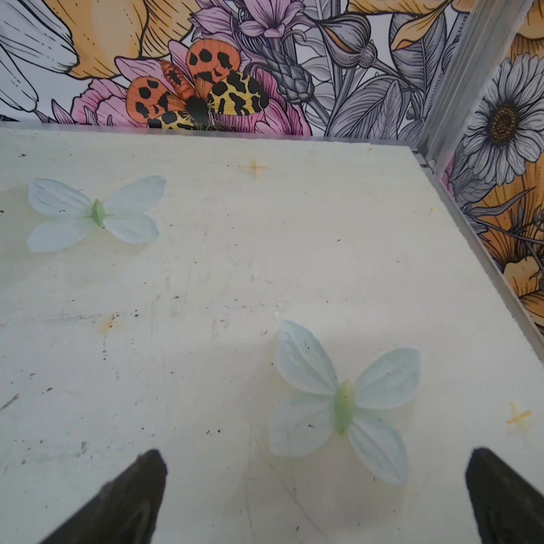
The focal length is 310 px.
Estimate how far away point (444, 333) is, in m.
0.24
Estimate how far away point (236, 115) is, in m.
0.37
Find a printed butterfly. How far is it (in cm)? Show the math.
Location: (211, 88)
Edge pixels: (127, 108), (240, 72)
Span in pixels = sqrt((240 - 127)^2 + (108 - 72)^2) = 119 px
True span: about 13.0 cm
Distance from the camera = focal length * true span / span in pixels = 310 * 13.0 / 119 = 33.9 cm
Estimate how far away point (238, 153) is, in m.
0.33
